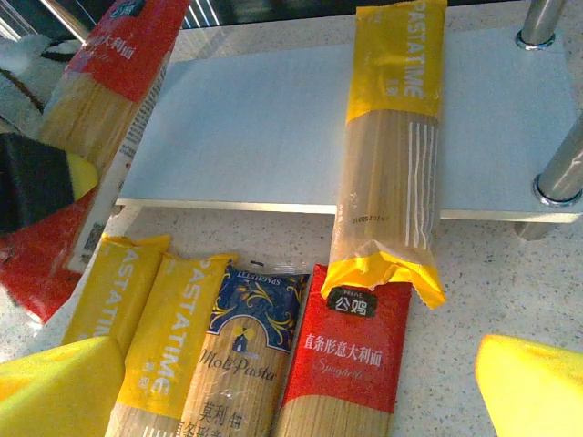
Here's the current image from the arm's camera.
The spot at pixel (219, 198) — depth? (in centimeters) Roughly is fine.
Approximately 33 cm.
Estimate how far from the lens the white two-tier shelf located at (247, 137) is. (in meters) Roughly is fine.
Approximately 0.36 m.
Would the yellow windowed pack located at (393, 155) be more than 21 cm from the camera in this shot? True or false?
True.
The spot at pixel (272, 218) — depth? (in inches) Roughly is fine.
Approximately 15 in.
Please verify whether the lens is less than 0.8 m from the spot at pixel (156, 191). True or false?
True.
